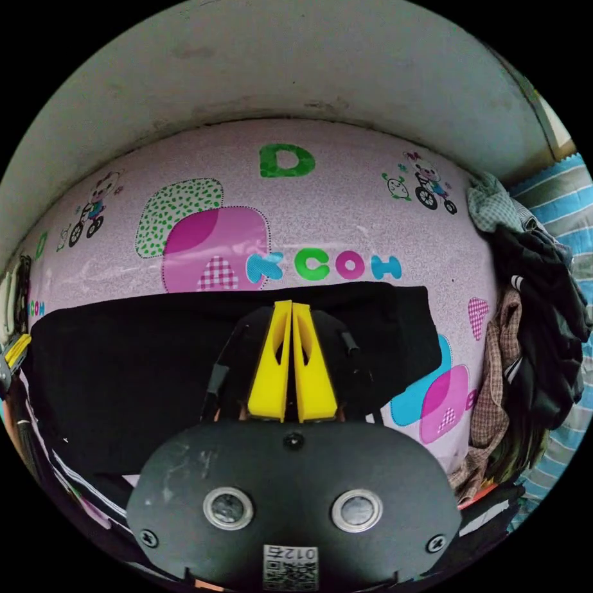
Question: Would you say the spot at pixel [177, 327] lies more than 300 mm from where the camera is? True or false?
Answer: False

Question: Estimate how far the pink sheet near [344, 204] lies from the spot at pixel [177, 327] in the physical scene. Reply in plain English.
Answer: Going straight from the spot at pixel [177, 327] to the pink sheet near [344, 204] covers 252 mm.

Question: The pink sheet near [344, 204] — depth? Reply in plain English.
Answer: From the viewpoint of this photo, the pink sheet near [344, 204] is 221 mm away.

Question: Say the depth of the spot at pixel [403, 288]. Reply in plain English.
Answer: The camera is separated from the spot at pixel [403, 288] by 208 mm.

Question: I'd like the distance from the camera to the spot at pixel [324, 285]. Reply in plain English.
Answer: The spot at pixel [324, 285] sits 195 mm from the camera.

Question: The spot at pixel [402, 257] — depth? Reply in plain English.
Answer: Along the camera's viewing axis, the spot at pixel [402, 257] is 219 mm out.

